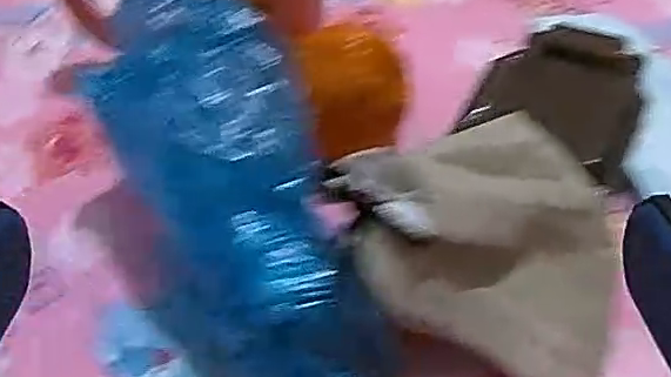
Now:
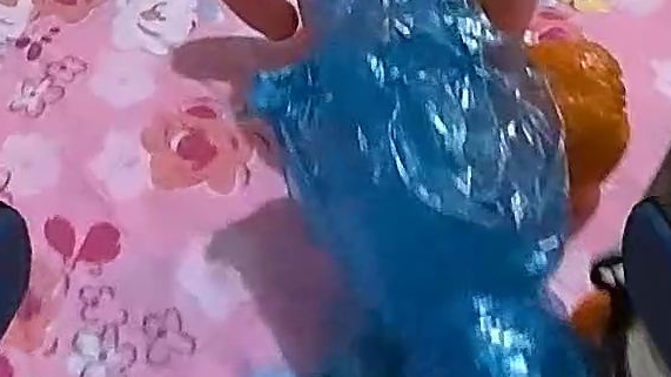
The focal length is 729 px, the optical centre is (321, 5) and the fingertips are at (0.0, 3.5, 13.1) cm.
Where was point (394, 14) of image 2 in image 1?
[166, 11]
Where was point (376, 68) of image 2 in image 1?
[153, 56]
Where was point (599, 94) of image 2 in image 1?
[365, 60]
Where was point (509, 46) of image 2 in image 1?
[265, 26]
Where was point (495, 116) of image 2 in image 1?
[246, 81]
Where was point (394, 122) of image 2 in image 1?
[168, 96]
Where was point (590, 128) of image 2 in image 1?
[351, 88]
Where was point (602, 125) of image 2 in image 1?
[367, 85]
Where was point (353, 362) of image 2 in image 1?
[184, 294]
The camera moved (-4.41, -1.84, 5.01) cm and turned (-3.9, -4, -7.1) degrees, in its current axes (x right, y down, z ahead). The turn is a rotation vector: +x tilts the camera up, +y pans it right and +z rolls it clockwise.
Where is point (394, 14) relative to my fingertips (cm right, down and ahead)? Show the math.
Same point in image 1: (166, 11)
Lens distortion: small
With the camera's turn undone = (166, 11) rotated by (3.9, 4, 7.1) degrees = (222, -54)
Shift in x = 222 − 394 = -172 px
Pixels from centre = 222 − 321 = -99 px
Depth = (focal length × move right − pixels from centre × move ahead) / shift = (729 × (-4.41) − (-99) × 5.01) / (-172) = (-3214.89 − (-495.99)) / (-172) = -2718.9 / (-172) = 15.8 cm
Right of the camera = (x − centre x) × depth / focal length = (394 − 321) × 15.8 / 729 = 1.6 cm
Down from the camera = (y − centre y) × depth / focal length = (14 − 5) × 15.8 / 729 = 0.2 cm
Offset = (right, down, depth) − fingertips = (1.6, 0.2, 15.8) − (0.0, 3.5, 13.1) = (1.6, -3.3, 2.7) cm
Between the fingers? no
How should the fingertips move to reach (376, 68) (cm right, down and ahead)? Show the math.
Same point in image 1: (153, 56)
Lens distortion: small
With the camera's turn undone = (153, 56) rotated by (3.9, 4, 7.1) degrees = (204, -12)
Shift in x = 204 − 376 = -172 px
Pixels from centre = 204 − 321 = -117 px
Depth = (focal length × move right − pixels from centre × move ahead) / shift = (729 × (-4.41) − (-117) × 5.01) / (-172) = (-3214.89 − (-586.17)) / (-172) = -2628.72 / (-172) = 15.3 cm
Right of the camera = (x − centre x) × depth / focal length = (376 − 321) × 15.3 / 729 = 1.2 cm
Down from the camera = (y − centre y) × depth / focal length = (68 − 5) × 15.3 / 729 = 1.3 cm
Offset = (right, down, depth) − fingertips = (1.2, 1.3, 15.3) − (0.0, 3.5, 13.1) = (1.2, -2.2, 2.2) cm
Between the fingers? no
